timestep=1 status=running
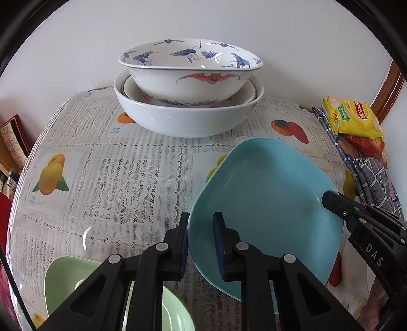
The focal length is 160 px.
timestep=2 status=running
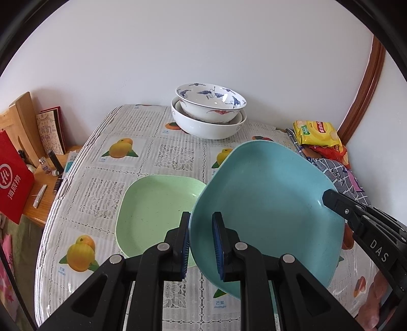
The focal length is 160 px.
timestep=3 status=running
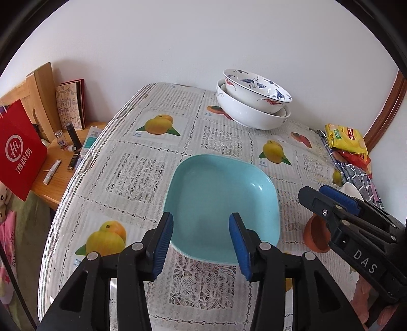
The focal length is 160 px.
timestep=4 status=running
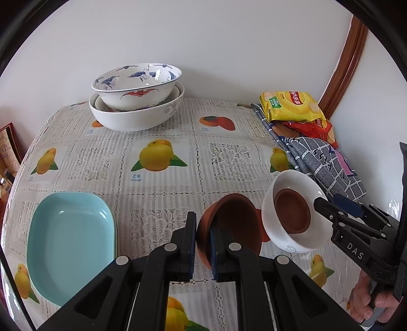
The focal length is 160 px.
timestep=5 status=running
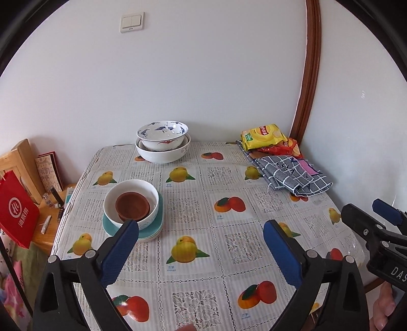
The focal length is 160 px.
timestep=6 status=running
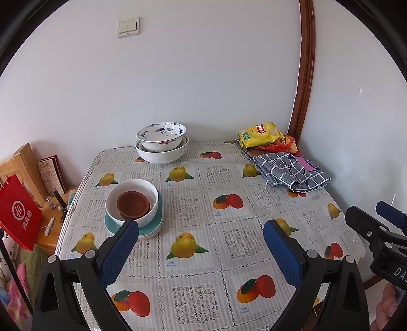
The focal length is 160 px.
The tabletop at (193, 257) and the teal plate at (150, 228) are 0.108 m apart.
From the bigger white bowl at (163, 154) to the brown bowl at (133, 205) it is 0.208 m.
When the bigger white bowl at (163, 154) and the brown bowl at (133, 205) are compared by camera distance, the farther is the bigger white bowl.
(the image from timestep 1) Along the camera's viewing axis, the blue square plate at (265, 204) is 0.144 m out.
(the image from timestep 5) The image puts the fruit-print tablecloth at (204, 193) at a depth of 0.433 m.
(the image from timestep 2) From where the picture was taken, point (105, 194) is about 0.244 m away.
